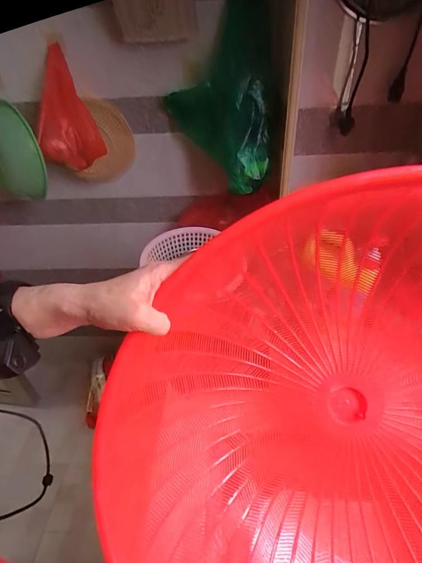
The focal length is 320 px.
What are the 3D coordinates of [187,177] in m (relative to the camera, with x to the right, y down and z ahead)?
(-0.084, -0.376, 1.160)

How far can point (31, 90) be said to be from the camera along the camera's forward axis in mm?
965

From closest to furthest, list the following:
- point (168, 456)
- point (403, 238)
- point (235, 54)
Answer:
point (403, 238) < point (168, 456) < point (235, 54)

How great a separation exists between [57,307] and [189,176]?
95.1 cm

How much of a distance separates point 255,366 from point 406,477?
0.268m

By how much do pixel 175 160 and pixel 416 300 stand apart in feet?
2.921

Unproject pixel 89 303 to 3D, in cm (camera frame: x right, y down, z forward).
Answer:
(-10.6, 1.9, 28.2)

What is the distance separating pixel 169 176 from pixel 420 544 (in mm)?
1150

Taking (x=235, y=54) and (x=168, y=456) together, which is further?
(x=235, y=54)

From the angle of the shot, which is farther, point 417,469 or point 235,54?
point 235,54

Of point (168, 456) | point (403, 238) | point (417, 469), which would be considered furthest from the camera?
point (417, 469)

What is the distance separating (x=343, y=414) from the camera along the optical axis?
493 mm

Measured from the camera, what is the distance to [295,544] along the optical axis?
469 millimetres

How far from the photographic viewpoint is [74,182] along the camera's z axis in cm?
104.5

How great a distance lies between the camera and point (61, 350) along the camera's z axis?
59.39 inches

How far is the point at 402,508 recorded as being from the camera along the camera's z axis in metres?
0.463

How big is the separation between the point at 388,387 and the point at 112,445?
1.302 feet

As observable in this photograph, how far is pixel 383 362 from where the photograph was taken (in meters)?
0.482

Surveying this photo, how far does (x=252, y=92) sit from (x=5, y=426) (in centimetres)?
165.1

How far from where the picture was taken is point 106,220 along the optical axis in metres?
1.158

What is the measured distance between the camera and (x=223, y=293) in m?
0.386

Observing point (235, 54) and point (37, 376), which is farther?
point (37, 376)

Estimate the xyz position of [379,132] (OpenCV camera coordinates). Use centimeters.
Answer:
(40.4, -35.5, 77.1)
